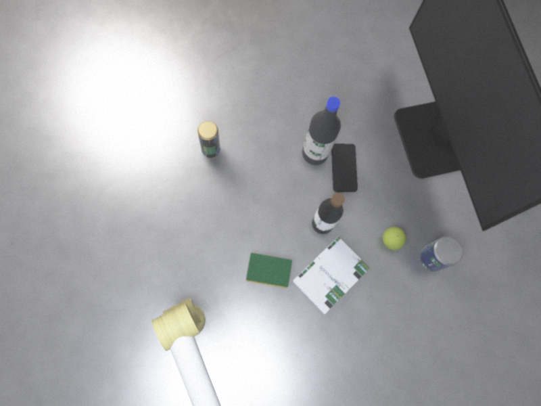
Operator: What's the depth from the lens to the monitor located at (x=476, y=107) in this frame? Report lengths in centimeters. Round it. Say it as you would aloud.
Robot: One hundred seventeen centimetres.
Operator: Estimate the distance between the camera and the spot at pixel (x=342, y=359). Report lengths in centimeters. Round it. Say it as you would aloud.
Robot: One hundred twenty-six centimetres.
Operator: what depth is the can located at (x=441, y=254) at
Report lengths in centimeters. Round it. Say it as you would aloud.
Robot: One hundred twenty-four centimetres.
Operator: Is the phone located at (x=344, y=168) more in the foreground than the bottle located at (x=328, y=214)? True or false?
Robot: False.
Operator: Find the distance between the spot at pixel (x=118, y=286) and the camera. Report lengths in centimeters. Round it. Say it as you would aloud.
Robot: One hundred twenty-eight centimetres.
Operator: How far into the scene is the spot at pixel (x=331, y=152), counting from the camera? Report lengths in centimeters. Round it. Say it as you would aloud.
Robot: One hundred forty-one centimetres.
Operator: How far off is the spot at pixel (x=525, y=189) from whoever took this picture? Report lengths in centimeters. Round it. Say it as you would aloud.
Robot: One hundred six centimetres.
